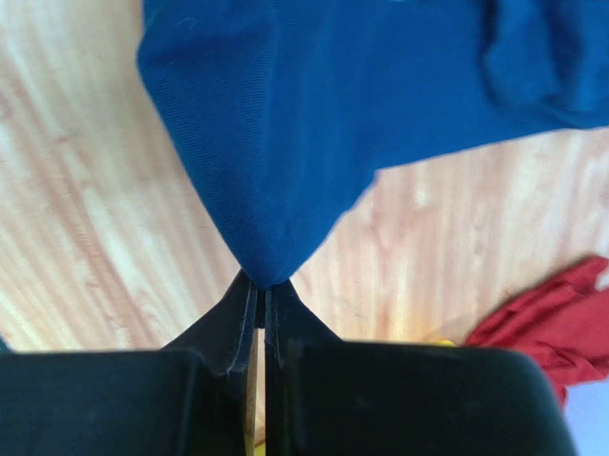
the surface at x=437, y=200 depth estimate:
34.2 centimeters
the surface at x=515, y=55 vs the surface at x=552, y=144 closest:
the surface at x=515, y=55
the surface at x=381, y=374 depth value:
3.4 centimeters
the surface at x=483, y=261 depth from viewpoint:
42.2 centimeters
